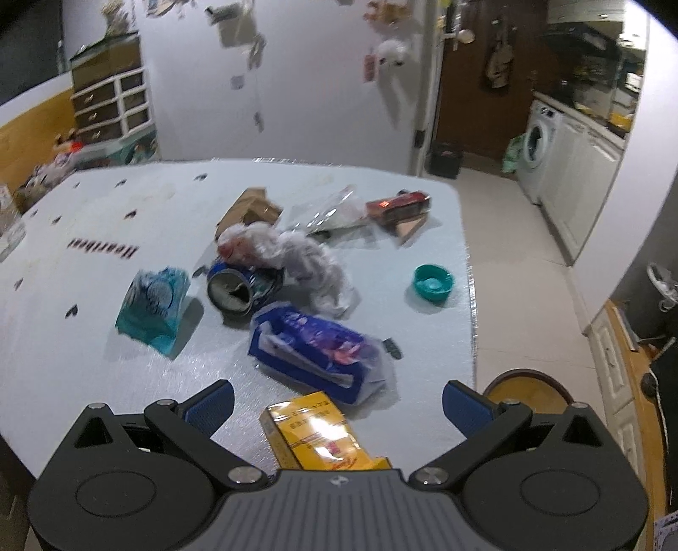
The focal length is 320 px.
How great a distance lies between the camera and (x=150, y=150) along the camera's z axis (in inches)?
45.31

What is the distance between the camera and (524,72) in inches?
76.21

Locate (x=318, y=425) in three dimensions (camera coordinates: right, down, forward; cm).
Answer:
(-1.5, 8.9, 23.4)

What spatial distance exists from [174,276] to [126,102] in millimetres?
1215

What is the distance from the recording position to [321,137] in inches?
41.66

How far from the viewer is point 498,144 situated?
8.401ft

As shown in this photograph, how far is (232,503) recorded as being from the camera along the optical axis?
5.0 cm

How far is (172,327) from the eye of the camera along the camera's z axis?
0.31 m

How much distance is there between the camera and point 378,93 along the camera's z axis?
0.89 m

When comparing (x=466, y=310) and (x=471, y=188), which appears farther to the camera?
(x=471, y=188)

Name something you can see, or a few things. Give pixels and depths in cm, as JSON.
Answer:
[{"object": "yellow carton", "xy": [316, 432], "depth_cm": 22.8}, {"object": "bin", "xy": [528, 383], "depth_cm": 58.3}, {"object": "desk", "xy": [84, 360], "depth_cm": 29.0}, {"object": "blue wrapper", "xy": [314, 348], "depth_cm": 26.6}]

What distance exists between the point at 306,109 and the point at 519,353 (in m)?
1.30

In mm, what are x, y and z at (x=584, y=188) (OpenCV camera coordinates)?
(1485, -731, 1379)

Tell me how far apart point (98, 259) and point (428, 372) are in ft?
1.72

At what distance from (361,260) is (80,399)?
39.0 centimetres

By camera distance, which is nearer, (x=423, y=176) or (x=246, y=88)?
(x=246, y=88)

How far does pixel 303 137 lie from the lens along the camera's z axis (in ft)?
3.52

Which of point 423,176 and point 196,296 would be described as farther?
point 423,176
